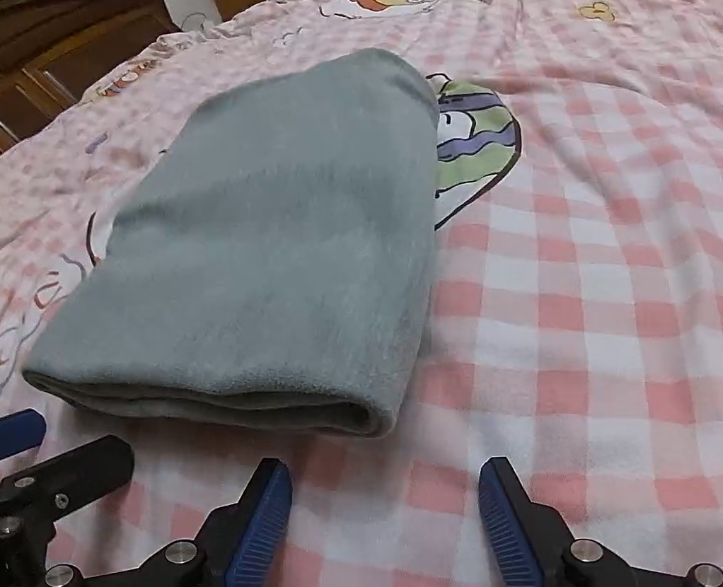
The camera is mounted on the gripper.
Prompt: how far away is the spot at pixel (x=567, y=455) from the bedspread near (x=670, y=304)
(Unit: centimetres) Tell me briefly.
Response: 7.6 cm or so.

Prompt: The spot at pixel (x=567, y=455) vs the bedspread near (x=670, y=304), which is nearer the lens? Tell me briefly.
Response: The closer one is the spot at pixel (x=567, y=455).

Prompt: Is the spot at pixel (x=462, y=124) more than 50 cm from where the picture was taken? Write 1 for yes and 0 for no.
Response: 0

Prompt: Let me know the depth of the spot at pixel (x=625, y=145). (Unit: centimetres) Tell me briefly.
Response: Close to 20.1 cm.

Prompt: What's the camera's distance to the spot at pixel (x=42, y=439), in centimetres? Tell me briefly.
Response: 15.5 cm or so.

